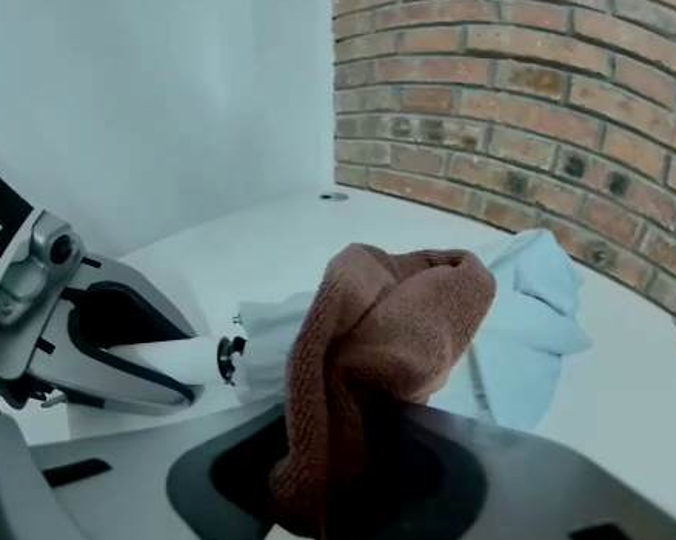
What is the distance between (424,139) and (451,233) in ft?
0.668

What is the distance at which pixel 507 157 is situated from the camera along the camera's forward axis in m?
0.337

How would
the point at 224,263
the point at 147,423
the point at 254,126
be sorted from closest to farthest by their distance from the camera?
the point at 147,423 < the point at 224,263 < the point at 254,126

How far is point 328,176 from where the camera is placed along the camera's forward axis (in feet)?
2.003

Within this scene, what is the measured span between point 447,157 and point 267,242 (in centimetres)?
36.8

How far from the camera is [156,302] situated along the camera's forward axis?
147 mm

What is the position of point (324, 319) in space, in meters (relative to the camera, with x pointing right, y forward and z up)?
(-0.005, 0.088, -0.019)

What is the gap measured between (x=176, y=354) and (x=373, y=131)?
54.6cm

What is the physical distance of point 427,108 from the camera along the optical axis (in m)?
0.391

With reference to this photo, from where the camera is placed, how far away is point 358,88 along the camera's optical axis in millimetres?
461

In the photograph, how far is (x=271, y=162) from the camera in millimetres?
487

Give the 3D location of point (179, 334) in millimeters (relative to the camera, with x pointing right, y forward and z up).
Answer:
(-116, 146, -46)

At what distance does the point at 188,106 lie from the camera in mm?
337

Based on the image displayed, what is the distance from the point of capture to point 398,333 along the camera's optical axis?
90 millimetres

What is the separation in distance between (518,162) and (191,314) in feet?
1.721

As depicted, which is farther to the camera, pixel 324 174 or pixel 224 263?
pixel 324 174

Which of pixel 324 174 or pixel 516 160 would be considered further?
pixel 324 174

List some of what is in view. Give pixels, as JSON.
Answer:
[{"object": "brown cloth", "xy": [374, 345]}, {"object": "pale canopy", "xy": [527, 308]}, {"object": "brick wall", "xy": [558, 100]}]
